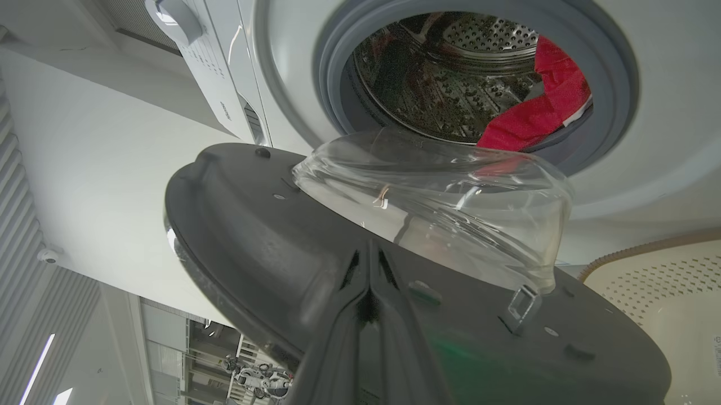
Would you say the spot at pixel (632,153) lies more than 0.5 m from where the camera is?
no

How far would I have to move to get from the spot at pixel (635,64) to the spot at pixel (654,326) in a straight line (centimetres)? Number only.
45.6

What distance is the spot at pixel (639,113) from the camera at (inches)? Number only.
8.3

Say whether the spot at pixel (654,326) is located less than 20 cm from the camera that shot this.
no

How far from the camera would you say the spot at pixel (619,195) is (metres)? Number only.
0.314

